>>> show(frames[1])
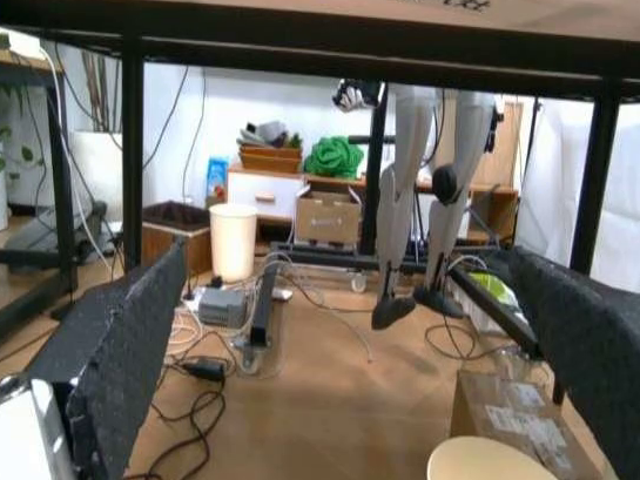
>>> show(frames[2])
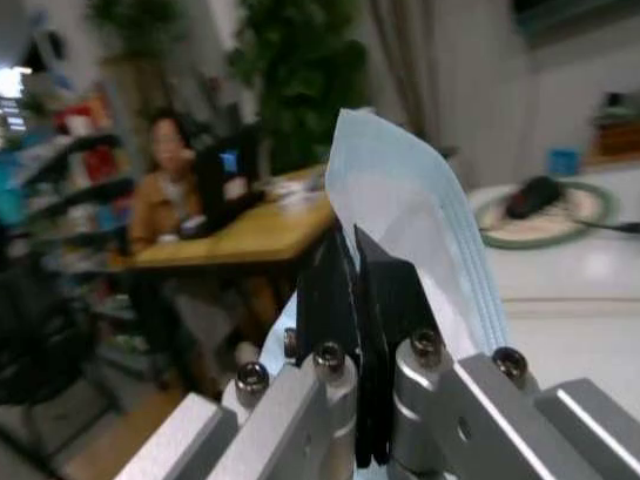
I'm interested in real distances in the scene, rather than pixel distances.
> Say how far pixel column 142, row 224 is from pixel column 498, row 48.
6.9 feet
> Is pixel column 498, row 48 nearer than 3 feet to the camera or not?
No
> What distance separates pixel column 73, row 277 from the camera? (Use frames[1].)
5.5 feet
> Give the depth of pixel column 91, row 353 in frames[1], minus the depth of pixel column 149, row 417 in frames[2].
-6.9 feet
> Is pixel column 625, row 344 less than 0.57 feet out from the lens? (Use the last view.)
No
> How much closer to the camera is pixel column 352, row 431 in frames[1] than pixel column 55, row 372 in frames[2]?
4.1 feet
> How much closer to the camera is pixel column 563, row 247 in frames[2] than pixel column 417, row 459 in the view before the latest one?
1.6 feet
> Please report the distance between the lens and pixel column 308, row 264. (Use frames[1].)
6.6 feet
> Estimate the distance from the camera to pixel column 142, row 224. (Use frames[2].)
6.0 feet
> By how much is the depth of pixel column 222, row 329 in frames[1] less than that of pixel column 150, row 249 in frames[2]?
0.8 feet
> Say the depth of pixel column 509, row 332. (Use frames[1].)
4.8 feet
